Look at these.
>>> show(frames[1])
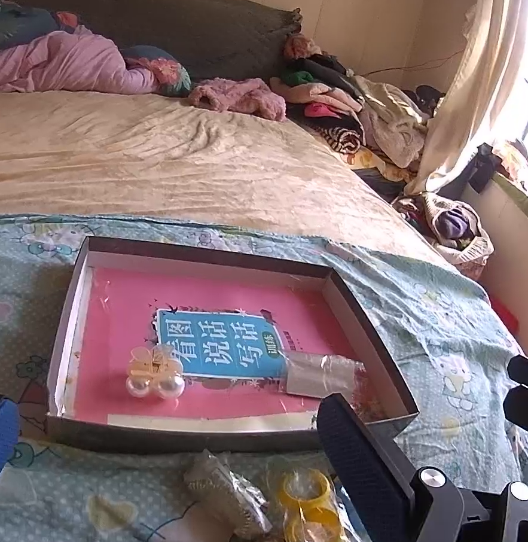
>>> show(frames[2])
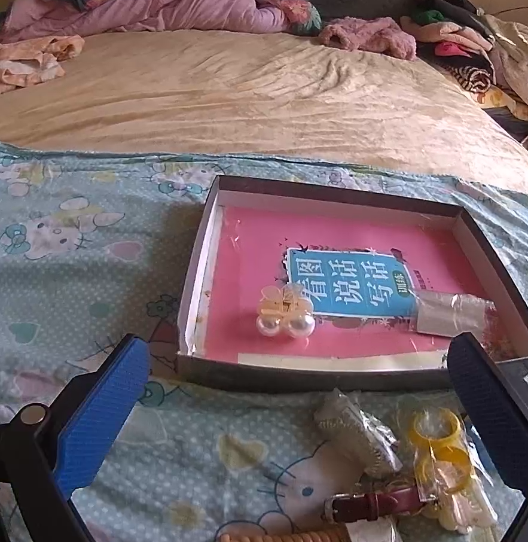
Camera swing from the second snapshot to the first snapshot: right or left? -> Right.
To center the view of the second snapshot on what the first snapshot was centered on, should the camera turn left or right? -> Right.
